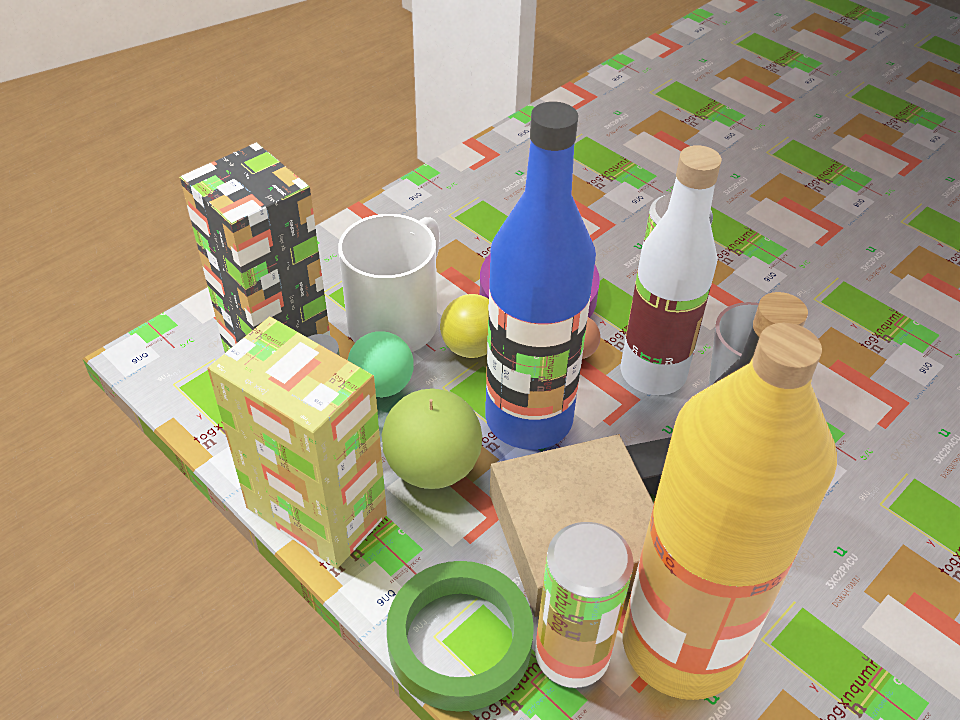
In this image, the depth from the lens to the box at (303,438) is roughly 639 millimetres.
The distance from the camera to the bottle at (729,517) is 524 millimetres.
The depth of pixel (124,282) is 2270 millimetres.
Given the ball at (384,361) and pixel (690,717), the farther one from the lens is the ball at (384,361).
